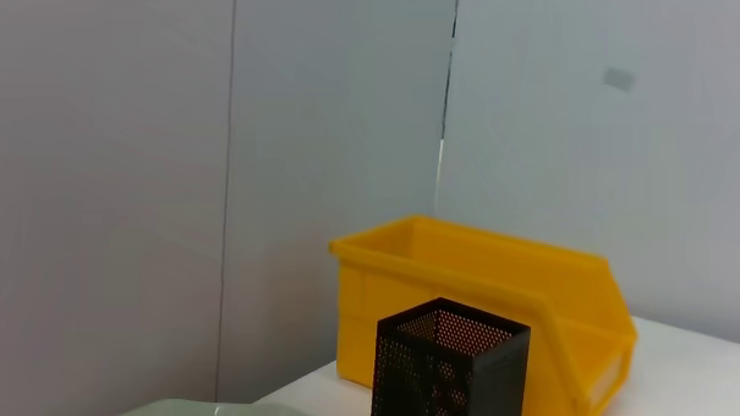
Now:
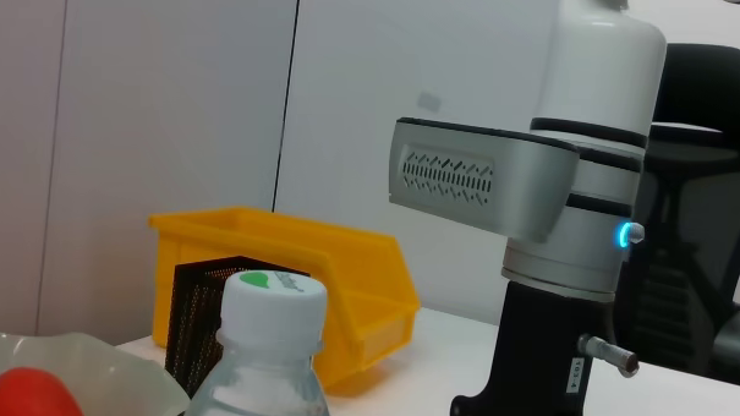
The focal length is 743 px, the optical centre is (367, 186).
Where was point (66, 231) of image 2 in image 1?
[242, 259]
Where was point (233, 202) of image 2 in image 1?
[398, 199]
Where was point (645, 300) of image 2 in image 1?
out of view
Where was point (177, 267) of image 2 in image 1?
[380, 321]
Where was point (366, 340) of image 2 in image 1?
[591, 394]
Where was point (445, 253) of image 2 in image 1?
[639, 249]
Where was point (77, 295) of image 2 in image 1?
[255, 323]
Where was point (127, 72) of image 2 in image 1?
[294, 78]
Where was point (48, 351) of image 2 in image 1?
out of view
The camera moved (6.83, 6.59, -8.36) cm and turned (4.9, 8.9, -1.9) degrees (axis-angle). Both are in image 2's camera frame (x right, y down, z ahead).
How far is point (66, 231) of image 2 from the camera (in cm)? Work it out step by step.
In image 1: (242, 259)
Lens distortion: small
Without the rotation = (242, 259) rotated by (-4.9, -8.9, 1.9) degrees = (113, 322)
Shift in y = 322 - 231 = 91 px
Pixels from centre = 322 - 186 = 136 px
Depth = (focal length · move down - pixels from centre · move ahead) / shift = (743 · 6.59 - 136 · (-8.36)) / 91 = (4896.37 - (-1136.96)) / 91 = 6033.33 / 91 = 66.3 cm
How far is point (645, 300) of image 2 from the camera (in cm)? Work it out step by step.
In image 1: out of view, so can't triangulate
Estimated depth ≈ 168.6 cm
